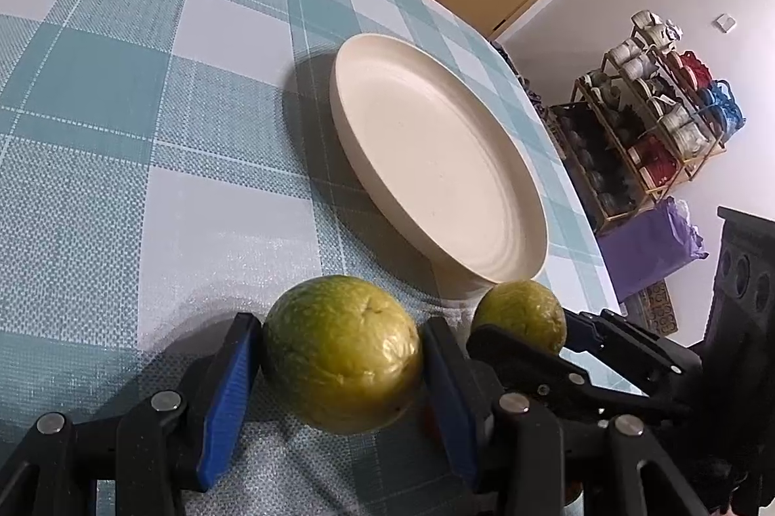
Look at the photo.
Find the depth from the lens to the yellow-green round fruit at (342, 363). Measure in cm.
9.7

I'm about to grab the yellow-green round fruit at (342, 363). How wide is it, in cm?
4.4

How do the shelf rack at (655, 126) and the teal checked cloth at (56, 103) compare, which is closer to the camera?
teal checked cloth

